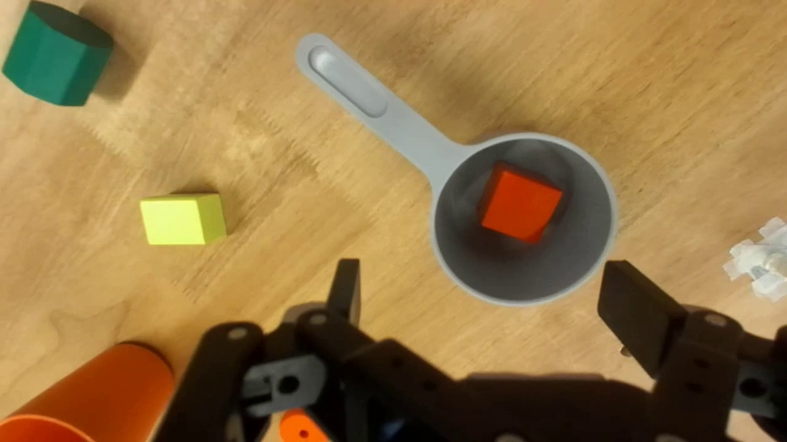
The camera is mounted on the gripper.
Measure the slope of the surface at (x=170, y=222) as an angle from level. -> 2°.
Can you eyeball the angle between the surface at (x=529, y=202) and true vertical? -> 83°.
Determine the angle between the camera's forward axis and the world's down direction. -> 20°.
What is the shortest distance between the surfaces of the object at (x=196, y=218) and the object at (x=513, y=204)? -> 6.0 inches.
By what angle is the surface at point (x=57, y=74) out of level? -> 25°.
